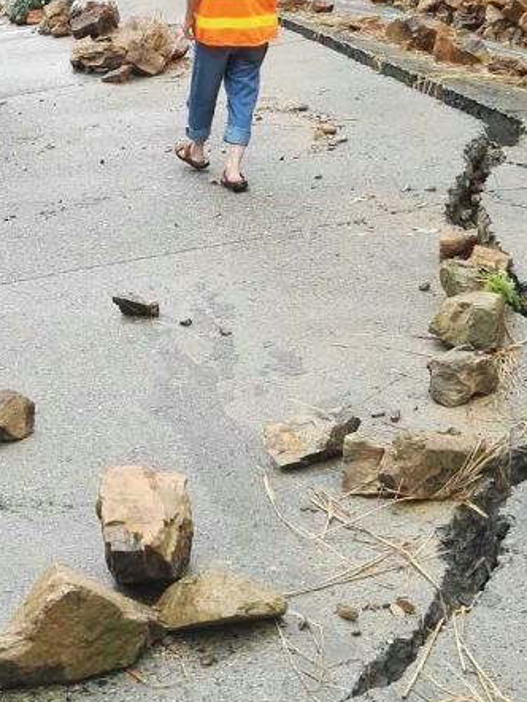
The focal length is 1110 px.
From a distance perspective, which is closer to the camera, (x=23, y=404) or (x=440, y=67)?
(x=23, y=404)

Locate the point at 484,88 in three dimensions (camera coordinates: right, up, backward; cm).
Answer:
(142, 168, -714)

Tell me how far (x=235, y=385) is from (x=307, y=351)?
0.36 metres

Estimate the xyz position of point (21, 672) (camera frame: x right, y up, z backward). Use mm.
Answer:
(-560, -739, -2605)

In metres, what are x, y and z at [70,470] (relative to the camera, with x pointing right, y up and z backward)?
(-0.61, -0.38, -3.53)

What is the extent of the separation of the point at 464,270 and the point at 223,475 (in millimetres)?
1572

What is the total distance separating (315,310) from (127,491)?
1.71 m

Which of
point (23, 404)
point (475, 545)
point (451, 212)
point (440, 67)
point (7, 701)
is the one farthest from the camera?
point (440, 67)

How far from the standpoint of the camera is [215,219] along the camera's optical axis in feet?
18.3

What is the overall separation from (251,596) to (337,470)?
2.52ft

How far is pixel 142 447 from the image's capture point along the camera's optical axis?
143 inches

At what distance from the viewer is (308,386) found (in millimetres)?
3956

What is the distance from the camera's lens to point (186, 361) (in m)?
4.18

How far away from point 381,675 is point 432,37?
6388 mm

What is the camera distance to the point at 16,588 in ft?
9.88

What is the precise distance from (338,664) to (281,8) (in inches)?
319

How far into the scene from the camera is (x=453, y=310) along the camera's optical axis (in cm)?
416

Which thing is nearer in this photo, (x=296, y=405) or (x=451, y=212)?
(x=296, y=405)

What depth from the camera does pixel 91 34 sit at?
8.92m

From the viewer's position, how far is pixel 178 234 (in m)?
5.42

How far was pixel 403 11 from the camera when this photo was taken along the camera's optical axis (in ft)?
31.4

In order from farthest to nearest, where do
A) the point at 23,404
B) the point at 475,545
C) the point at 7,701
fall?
the point at 23,404, the point at 475,545, the point at 7,701

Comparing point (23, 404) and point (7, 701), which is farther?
point (23, 404)
